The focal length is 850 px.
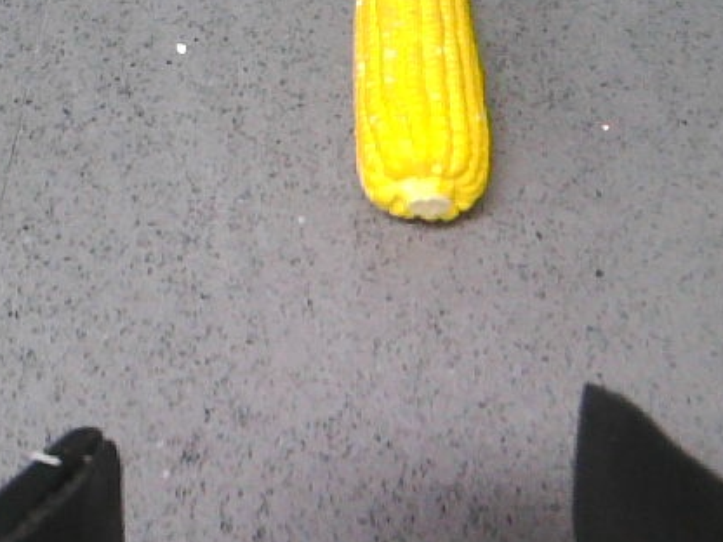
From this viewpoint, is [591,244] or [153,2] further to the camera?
[153,2]

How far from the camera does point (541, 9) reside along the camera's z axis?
1.326 feet

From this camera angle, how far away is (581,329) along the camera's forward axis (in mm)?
328

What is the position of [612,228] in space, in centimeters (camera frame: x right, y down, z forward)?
(10.1, -1.7, 34.9)

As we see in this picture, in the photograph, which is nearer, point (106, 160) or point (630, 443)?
point (630, 443)

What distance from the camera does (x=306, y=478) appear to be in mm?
297

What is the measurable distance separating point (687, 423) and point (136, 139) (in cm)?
24.3

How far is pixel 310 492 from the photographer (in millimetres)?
295

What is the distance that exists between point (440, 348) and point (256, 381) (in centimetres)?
6.9

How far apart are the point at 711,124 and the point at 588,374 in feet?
0.443

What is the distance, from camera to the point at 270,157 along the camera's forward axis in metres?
0.358

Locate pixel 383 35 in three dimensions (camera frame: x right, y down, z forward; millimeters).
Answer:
(9, -93, 336)

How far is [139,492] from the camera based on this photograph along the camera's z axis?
292 millimetres

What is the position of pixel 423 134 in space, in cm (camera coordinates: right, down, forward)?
(2.2, -5.0, 31.2)

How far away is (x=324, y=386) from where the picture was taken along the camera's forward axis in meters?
0.312

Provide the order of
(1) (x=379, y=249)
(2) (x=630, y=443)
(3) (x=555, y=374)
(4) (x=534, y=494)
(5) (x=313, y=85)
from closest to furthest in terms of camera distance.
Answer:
(2) (x=630, y=443) → (4) (x=534, y=494) → (3) (x=555, y=374) → (1) (x=379, y=249) → (5) (x=313, y=85)

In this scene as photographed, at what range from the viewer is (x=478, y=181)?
321 mm

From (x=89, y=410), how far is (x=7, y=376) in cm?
3.3

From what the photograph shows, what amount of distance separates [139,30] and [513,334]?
8.52 inches

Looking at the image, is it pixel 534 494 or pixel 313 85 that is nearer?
pixel 534 494

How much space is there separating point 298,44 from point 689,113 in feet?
0.576

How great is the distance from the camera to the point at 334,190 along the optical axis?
35.2 centimetres

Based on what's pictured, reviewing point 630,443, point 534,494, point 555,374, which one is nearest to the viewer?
point 630,443
